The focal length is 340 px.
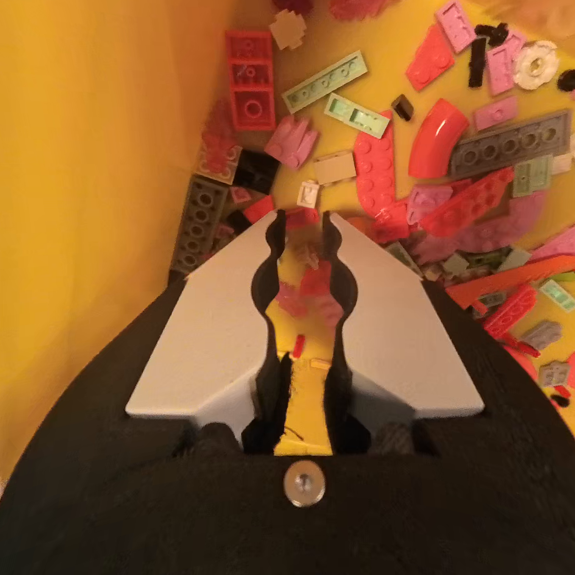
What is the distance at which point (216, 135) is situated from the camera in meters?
0.131

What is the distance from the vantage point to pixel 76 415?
0.068m

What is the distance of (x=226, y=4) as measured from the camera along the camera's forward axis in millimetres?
101

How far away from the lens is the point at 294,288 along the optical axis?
176 millimetres

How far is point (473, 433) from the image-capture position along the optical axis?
0.062m

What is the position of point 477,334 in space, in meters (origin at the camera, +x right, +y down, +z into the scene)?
(0.045, 0.010, 0.079)

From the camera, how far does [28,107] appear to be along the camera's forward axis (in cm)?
5.0

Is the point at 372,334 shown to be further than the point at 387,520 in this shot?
Yes

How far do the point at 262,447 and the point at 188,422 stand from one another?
10.9cm

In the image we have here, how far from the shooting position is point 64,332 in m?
0.090

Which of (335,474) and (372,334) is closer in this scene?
(335,474)

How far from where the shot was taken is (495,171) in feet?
0.440

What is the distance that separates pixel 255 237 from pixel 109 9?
0.068m

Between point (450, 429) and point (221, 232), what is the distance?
0.122 metres

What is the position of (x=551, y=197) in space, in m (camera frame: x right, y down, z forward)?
(0.121, -0.042, 0.144)

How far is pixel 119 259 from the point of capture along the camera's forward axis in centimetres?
10.6

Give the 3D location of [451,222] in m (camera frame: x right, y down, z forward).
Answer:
(0.069, -0.028, 0.136)

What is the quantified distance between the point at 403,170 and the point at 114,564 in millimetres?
143

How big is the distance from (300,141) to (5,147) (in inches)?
3.95
